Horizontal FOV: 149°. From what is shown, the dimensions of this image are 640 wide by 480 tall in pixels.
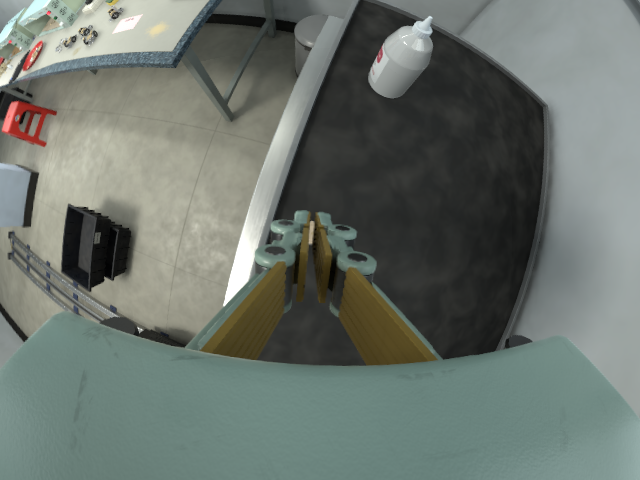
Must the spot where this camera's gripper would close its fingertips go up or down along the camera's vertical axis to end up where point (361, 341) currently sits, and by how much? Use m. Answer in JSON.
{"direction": "down", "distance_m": 0.047}

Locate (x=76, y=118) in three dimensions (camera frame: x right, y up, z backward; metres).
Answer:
(-1.904, 0.950, -1.049)

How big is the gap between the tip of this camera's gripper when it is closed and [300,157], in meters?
0.138

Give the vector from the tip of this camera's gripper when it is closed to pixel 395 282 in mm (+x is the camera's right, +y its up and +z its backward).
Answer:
(108, -60, -115)

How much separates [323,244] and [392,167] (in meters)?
0.209

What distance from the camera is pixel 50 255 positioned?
1109 mm

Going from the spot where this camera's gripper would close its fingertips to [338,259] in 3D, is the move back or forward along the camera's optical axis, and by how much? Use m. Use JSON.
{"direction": "back", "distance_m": 0.075}

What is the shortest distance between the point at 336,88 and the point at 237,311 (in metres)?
0.318

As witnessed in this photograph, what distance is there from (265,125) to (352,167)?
1.094 m

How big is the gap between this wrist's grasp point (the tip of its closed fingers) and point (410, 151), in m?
0.204

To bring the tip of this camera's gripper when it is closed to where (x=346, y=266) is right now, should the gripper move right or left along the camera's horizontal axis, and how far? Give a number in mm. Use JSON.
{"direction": "right", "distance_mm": 20}

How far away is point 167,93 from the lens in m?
1.125

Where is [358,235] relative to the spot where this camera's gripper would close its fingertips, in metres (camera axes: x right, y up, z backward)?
(0.056, 0.003, -0.106)

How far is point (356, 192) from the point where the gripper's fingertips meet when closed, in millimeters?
128

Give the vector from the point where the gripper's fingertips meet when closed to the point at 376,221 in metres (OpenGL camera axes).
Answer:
(0.079, 0.021, -0.107)

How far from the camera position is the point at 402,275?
0.315m

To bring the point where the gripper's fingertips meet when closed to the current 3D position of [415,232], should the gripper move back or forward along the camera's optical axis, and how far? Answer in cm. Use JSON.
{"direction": "forward", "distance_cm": 11.2}

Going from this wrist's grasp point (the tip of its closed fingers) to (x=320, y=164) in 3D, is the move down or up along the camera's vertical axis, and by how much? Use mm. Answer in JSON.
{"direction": "up", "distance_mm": 92}

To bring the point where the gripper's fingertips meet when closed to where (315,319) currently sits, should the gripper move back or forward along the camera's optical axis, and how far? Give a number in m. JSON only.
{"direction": "forward", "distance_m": 0.110}

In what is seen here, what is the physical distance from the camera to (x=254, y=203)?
324 mm
